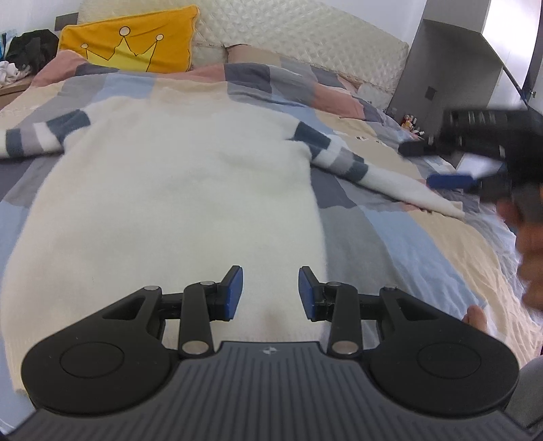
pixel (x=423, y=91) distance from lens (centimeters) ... 137.0
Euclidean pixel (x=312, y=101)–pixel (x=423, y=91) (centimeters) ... 107.3
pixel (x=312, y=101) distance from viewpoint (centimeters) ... 89.1
